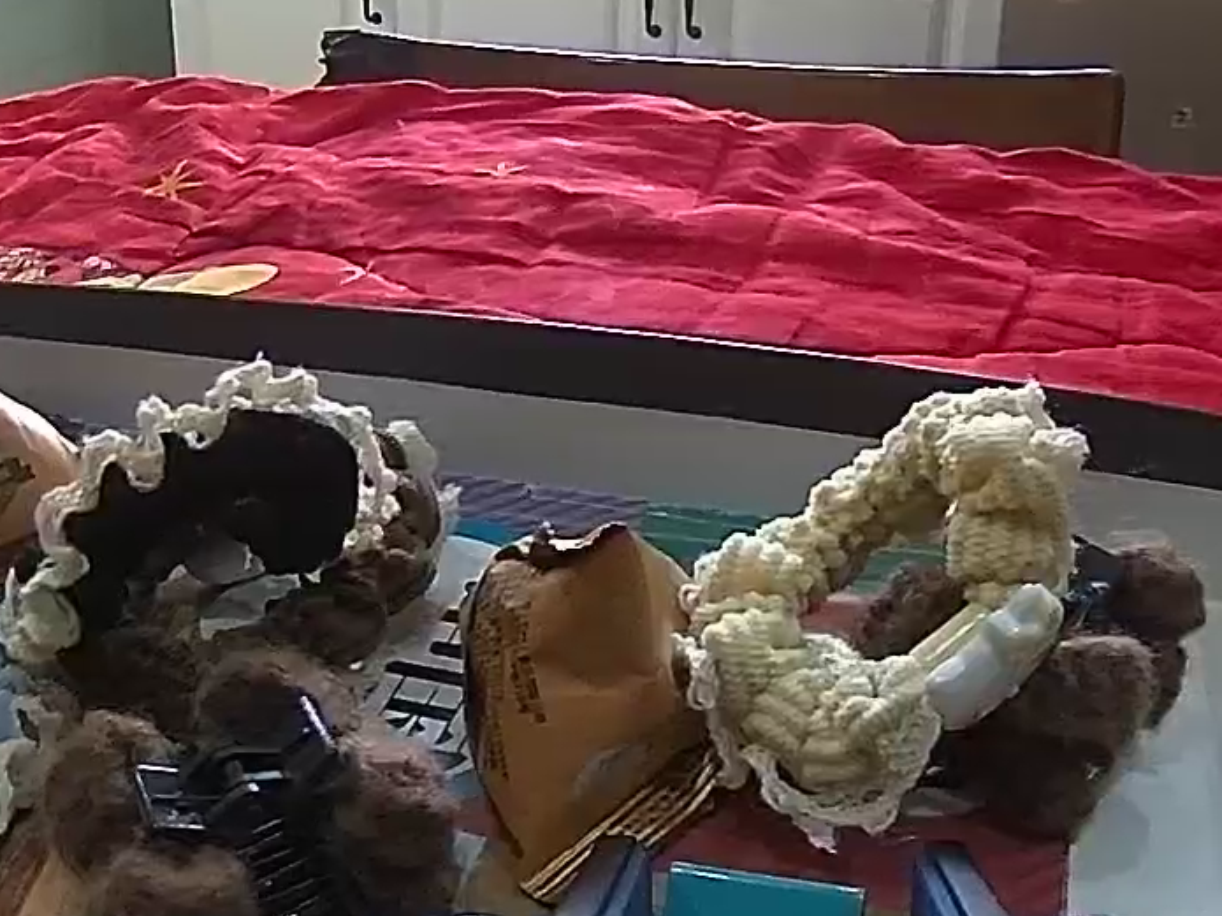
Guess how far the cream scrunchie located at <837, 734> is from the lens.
6.9 inches
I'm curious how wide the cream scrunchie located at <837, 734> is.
2.7 inches
